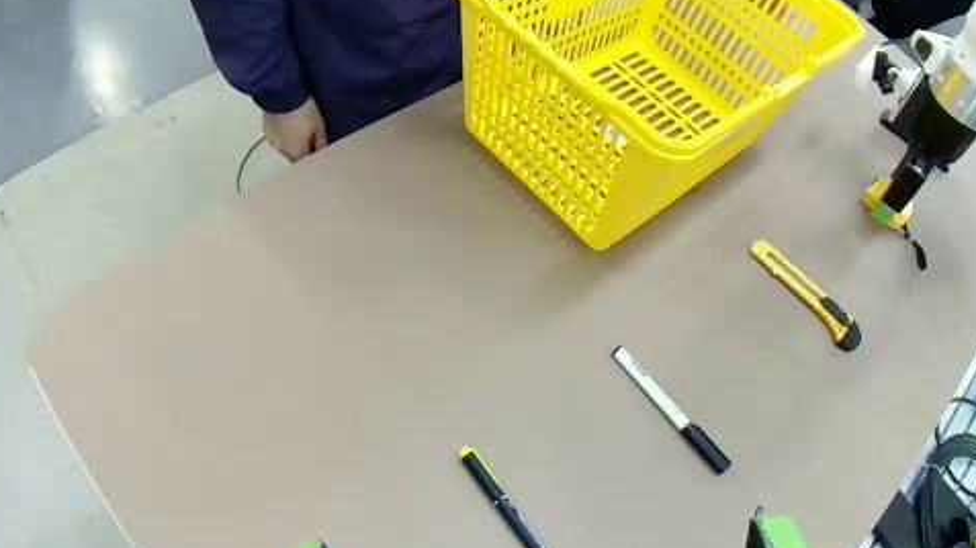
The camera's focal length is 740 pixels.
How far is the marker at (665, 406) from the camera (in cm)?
62.2
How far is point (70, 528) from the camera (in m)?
1.27
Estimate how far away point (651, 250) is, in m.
0.68
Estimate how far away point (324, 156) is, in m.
0.67
